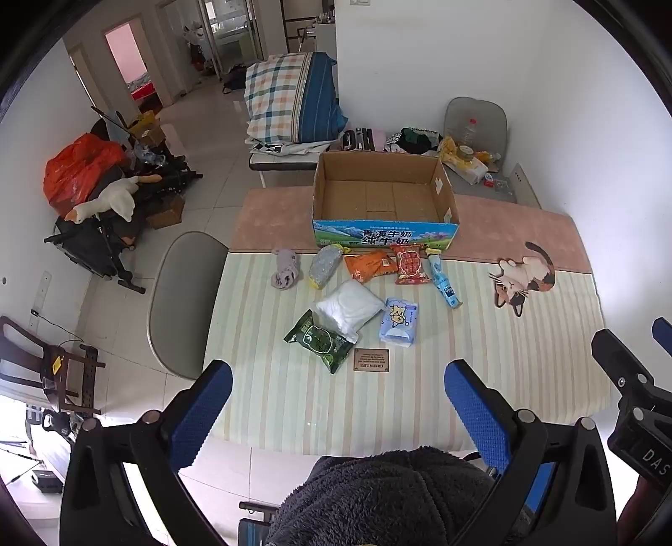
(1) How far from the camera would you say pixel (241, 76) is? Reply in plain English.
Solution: Somewhere near 247.0 cm.
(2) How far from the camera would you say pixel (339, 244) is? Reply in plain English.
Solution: Somewhere near 59.2 cm.
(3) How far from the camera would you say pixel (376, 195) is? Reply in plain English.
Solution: Somewhere near 67.8 cm.
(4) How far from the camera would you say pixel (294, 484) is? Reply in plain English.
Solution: Somewhere near 93.6 cm.
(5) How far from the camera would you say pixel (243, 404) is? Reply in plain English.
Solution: Somewhere near 47.0 cm.
